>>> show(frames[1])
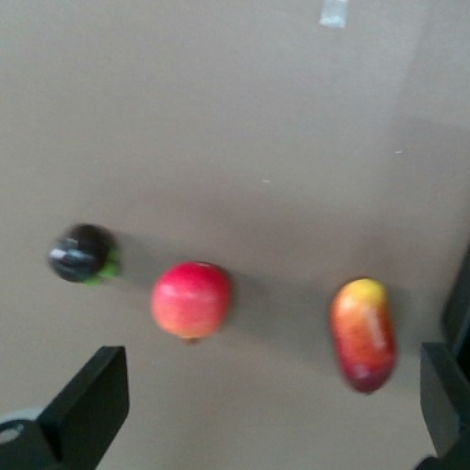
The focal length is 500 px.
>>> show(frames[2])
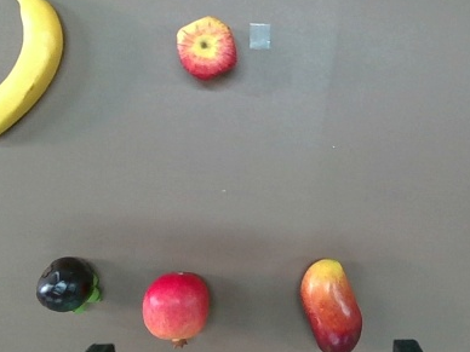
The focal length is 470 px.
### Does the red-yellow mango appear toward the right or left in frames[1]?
right

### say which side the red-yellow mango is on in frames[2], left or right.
right

